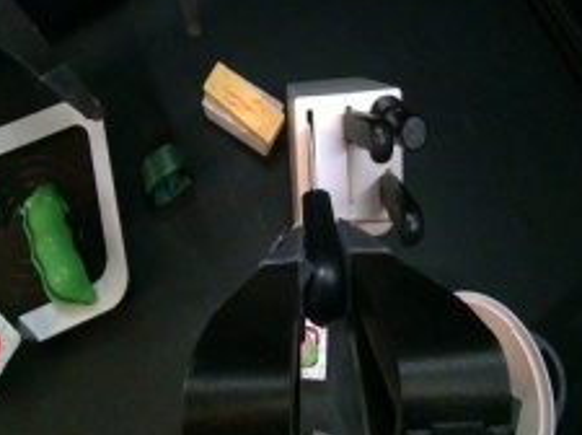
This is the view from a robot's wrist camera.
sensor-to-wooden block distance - 36.9 cm
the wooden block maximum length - 7.6 cm
